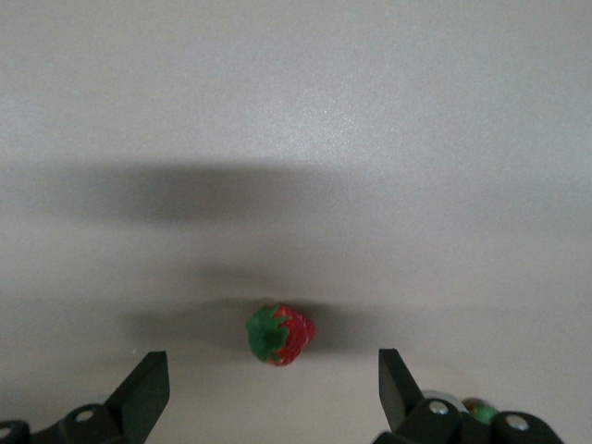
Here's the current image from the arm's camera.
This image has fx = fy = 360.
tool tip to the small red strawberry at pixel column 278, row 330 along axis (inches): 0.9
